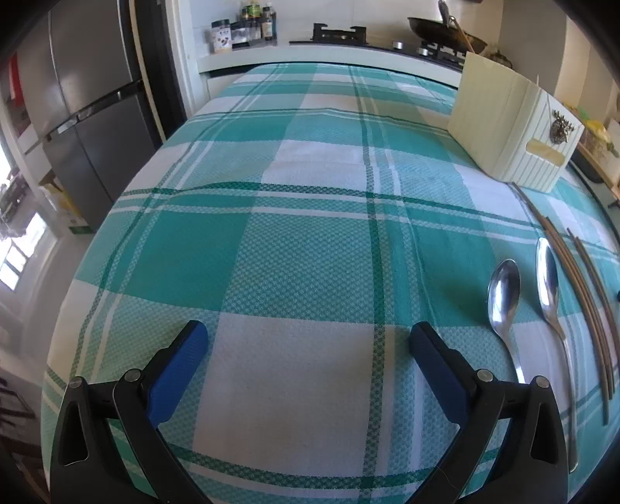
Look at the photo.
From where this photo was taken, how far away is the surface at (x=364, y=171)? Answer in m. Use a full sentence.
Along the camera's viewing axis, the surface at (x=364, y=171) is 0.18 m out.
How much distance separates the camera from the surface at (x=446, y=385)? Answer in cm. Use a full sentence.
In camera coordinates, the surface at (x=446, y=385) has a depth of 7 cm.
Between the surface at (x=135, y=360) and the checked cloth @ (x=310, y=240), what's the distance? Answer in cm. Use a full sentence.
The Euclidean distance from the surface at (x=135, y=360) to the checked cloth @ (x=310, y=240) measures 12 cm.
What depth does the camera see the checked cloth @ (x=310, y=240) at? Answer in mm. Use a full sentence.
The z-distance from the camera to the checked cloth @ (x=310, y=240) is 143 mm.
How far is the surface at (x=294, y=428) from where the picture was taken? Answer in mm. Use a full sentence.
The depth of the surface at (x=294, y=428) is 85 mm.
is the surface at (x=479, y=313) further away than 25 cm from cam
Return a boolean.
False
